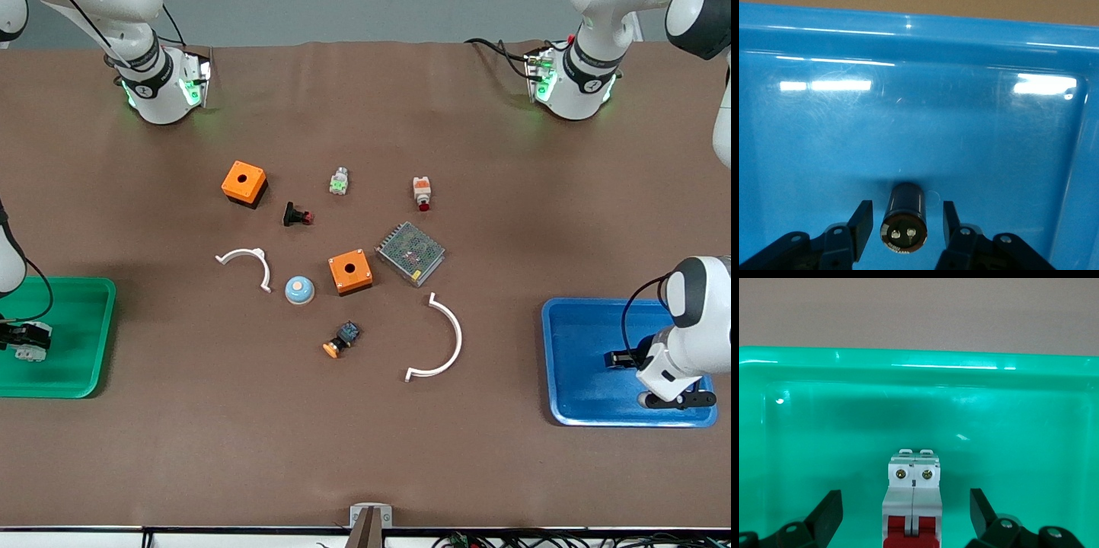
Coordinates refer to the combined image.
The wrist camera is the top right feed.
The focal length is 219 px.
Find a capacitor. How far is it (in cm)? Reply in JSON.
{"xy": [905, 217], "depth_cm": 13.4}
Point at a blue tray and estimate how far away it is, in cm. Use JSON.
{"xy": [964, 140], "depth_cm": 17.2}
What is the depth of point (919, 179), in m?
0.179
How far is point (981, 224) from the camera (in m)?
0.189
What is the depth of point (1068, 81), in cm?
16.1
